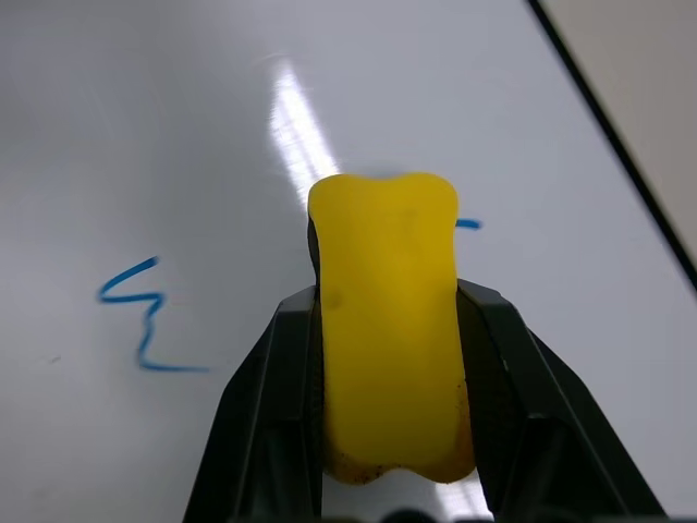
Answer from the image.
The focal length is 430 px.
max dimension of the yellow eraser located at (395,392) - 59 millimetres
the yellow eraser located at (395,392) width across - 27 millimetres
